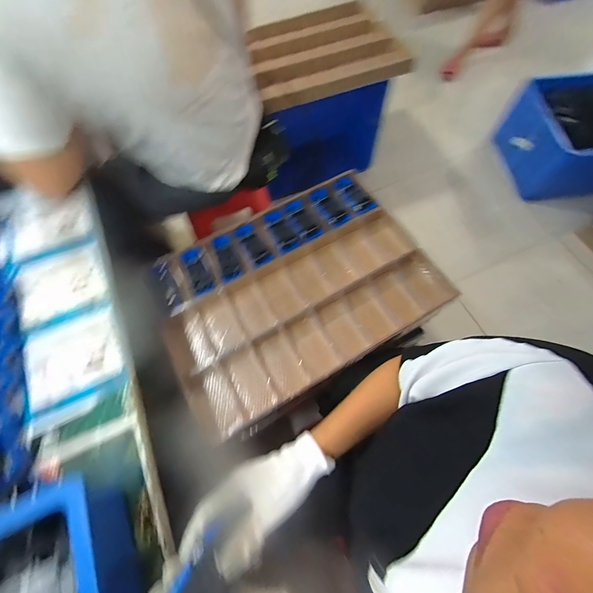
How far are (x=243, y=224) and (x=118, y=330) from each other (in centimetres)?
40.3

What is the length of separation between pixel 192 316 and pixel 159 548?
435 mm

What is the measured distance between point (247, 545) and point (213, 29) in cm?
80.5

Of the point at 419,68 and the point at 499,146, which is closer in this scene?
the point at 419,68

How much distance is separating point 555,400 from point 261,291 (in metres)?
0.604

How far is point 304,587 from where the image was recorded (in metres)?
0.308

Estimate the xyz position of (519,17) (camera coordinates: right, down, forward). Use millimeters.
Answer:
(1248, -1560, 1624)

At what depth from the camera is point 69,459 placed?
40.3 cm

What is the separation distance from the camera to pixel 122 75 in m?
0.496

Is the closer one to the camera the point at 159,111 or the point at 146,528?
the point at 146,528

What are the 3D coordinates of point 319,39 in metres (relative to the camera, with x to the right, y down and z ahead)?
(0.082, -0.935, 1.056)

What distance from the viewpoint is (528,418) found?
0.635 ft

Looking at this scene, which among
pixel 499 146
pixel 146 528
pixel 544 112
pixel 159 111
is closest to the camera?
pixel 146 528

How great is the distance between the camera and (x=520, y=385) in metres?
0.202

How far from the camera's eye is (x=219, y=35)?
1.874ft

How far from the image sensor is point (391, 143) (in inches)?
64.84

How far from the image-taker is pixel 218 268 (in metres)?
0.744

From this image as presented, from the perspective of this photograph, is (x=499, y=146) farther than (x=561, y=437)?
Yes

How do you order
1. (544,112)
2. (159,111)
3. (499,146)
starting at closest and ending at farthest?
(159,111) → (544,112) → (499,146)

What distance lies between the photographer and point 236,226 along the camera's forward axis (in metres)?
0.762

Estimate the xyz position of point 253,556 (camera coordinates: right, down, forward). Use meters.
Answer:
(-0.040, 0.247, 0.276)

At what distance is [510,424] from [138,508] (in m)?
0.451

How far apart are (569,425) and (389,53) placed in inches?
49.32
